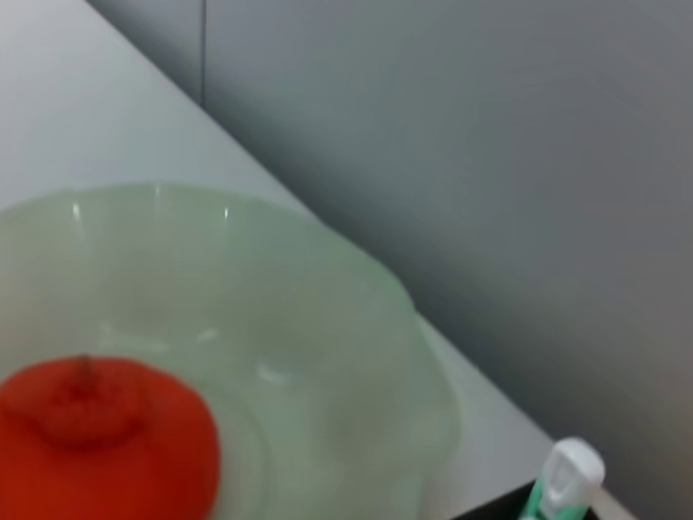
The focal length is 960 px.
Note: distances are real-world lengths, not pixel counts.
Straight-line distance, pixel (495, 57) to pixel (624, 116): 64 mm.
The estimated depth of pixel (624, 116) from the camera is 360 mm.
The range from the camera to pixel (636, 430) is 427 mm.
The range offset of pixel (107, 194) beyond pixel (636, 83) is 62 mm.
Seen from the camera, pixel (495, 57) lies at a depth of 396 mm.
